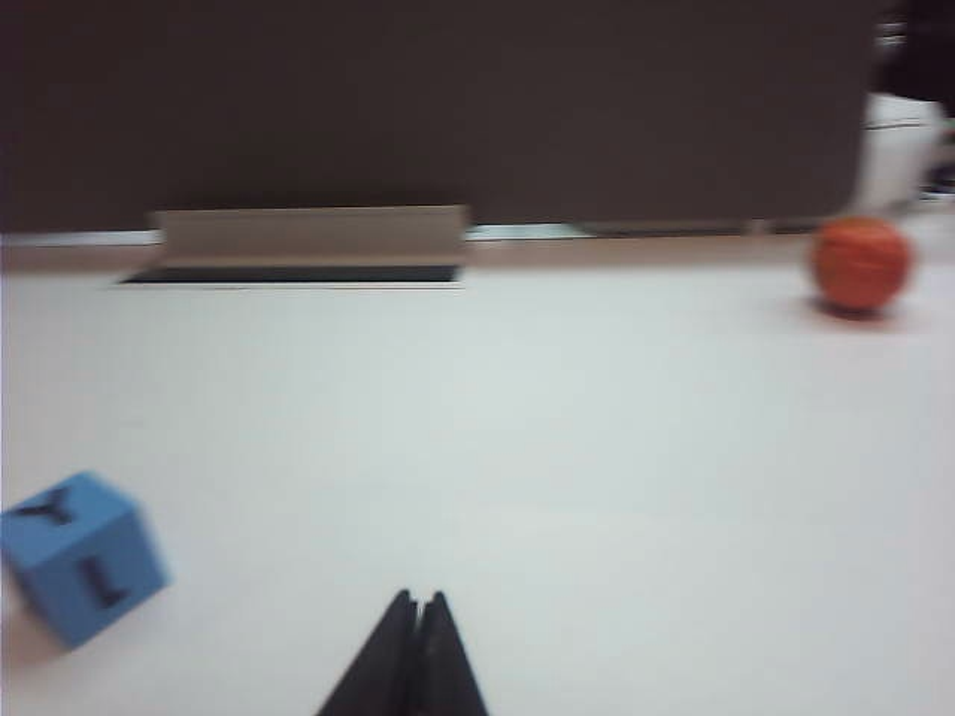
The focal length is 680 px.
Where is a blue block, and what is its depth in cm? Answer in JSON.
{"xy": [82, 557], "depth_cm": 29.0}
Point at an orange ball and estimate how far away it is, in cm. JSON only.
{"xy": [861, 267], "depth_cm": 53.3}
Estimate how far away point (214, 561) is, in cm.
34.4
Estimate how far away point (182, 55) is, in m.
0.726
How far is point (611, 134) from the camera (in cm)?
71.2
